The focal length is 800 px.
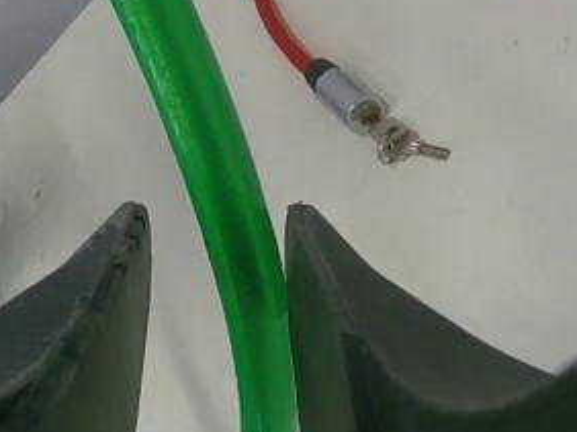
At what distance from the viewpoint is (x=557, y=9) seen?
1.373 ft

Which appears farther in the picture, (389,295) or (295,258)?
(295,258)

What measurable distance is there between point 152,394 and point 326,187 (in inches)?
6.30

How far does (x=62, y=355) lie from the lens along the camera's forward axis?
78mm

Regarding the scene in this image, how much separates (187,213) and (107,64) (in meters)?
0.233

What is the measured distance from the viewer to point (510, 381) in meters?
0.075

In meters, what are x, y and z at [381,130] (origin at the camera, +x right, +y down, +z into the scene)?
(0.052, -0.049, 0.450)

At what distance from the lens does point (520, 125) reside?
403 mm

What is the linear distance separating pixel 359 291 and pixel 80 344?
0.036 metres

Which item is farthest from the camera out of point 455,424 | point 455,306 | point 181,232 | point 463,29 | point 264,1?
point 264,1

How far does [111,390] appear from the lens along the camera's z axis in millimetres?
96

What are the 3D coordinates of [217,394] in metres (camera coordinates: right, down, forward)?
(-0.040, 0.097, 0.450)

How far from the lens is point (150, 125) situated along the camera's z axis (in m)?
0.611

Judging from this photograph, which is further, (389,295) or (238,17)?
(238,17)

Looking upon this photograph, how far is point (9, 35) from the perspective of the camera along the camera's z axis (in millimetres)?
850

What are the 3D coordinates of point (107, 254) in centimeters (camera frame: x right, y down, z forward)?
(-2.6, 0.5, 11.3)

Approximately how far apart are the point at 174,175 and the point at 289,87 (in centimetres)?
10.5

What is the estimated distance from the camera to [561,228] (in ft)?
1.206

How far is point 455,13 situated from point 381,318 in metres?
0.400

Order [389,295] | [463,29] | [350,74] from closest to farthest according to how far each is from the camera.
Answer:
[389,295] < [463,29] < [350,74]

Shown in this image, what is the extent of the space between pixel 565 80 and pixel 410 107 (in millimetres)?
88

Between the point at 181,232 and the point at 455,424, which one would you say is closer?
the point at 455,424

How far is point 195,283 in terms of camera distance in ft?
1.639
